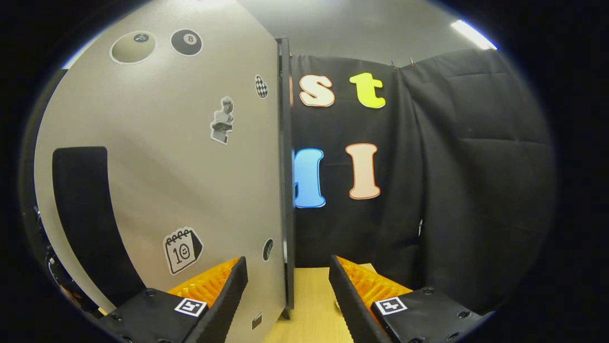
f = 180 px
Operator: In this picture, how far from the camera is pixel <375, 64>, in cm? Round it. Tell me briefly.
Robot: About 94 cm.
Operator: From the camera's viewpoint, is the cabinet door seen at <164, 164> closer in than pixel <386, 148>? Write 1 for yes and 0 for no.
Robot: 1
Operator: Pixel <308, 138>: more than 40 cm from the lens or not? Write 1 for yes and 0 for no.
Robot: 1
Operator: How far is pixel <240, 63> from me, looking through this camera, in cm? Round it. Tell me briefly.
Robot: The depth is 19 cm.
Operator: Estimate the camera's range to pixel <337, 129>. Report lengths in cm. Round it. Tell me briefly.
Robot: I'd estimate 87 cm.
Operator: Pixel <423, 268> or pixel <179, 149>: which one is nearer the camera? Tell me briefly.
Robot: I'd say pixel <179, 149>.
